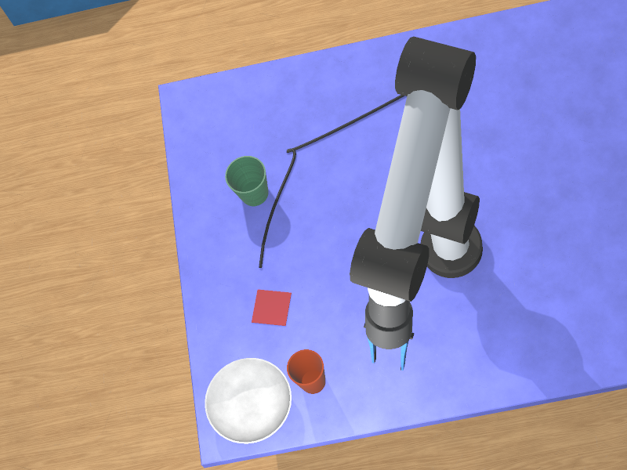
Input: What's the z-distance of pixel [259, 304] from the camera in feet?
Output: The distance from the camera to pixel [259, 304] is 8.6 feet.
Input: How far do you reckon pixel [276, 314] is from the cup seen at [248, 179] in feet?
Output: From pixel [276, 314] to the cup seen at [248, 179] it is 1.0 feet.
Input: At what distance from the camera does the tile seen at [271, 307] appear in feet?
Output: The tile seen at [271, 307] is at a depth of 8.5 feet.
Input: Camera-to-cup seen at [248, 179] range in feet?
Output: The image puts the cup seen at [248, 179] at a depth of 8.9 feet.
Input: How long would a straight line from the bowl seen at [248, 400] to the tile seen at [271, 307] be in feet?
Output: The distance of the bowl seen at [248, 400] from the tile seen at [271, 307] is about 0.6 feet.
Input: Note to self: check how much farther pixel [186, 408] is from the camera than the bowl seen at [248, 400]. (in feet)
Output: The depth of pixel [186, 408] exceeds that of the bowl seen at [248, 400] by 2.5 feet.
